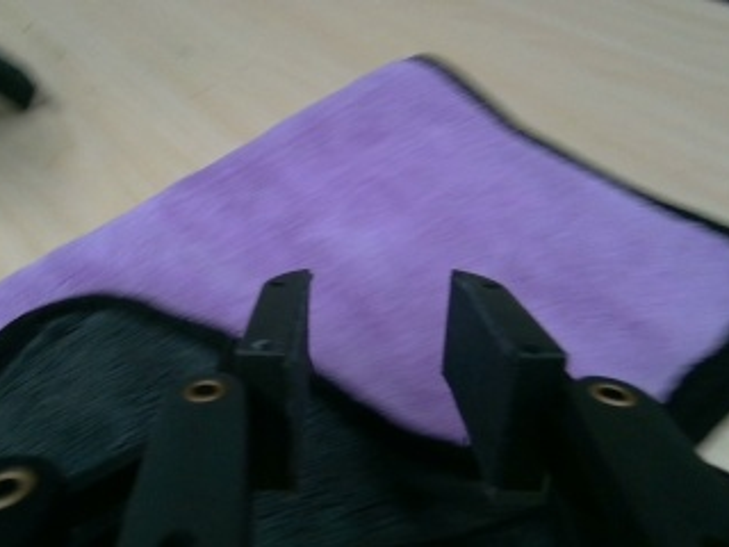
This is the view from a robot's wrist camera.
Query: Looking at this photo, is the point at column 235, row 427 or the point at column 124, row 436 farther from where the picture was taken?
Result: the point at column 124, row 436
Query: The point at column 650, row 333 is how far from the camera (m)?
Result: 0.169 meters
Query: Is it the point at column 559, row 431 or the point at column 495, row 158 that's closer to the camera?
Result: the point at column 559, row 431
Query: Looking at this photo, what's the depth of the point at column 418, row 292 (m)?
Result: 0.178 meters
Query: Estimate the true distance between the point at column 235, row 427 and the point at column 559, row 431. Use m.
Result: 0.045 meters
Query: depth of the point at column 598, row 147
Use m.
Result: 0.239 meters
